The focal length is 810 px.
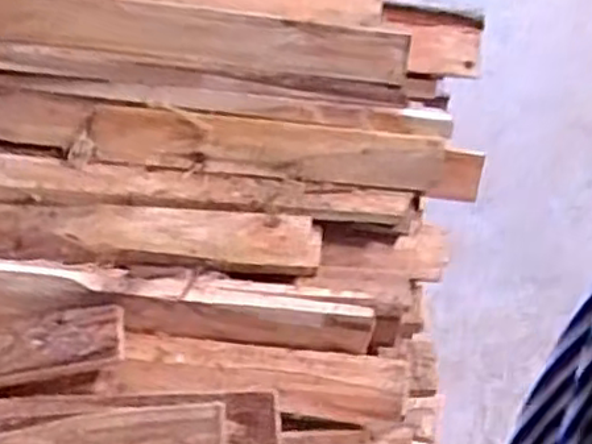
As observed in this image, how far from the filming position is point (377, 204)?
0.788 m

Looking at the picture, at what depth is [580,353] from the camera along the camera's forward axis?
0.329 m

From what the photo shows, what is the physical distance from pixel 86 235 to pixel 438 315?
0.909m

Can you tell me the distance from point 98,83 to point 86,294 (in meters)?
0.231

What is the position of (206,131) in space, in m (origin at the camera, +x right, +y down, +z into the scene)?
(-0.086, -0.088, 0.797)

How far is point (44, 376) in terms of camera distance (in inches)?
25.52

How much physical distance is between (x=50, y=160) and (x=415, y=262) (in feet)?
1.210

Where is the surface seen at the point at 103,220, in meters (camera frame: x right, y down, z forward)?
(-0.173, -0.001, 0.753)

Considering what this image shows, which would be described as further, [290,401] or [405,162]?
[405,162]

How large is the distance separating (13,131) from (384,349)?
426 millimetres

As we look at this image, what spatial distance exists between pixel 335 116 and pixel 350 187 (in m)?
0.073

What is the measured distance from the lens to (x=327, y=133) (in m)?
0.807

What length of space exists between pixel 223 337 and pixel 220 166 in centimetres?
17.9

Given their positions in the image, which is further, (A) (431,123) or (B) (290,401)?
(A) (431,123)

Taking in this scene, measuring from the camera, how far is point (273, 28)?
2.740ft

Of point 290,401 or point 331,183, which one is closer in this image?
point 290,401

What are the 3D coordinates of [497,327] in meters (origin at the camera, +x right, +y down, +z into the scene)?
(0.344, 0.180, 1.359)

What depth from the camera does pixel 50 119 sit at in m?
0.827

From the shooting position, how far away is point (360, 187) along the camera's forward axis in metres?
0.807

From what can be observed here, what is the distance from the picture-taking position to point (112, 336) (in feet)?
2.177

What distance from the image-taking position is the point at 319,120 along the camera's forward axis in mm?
809
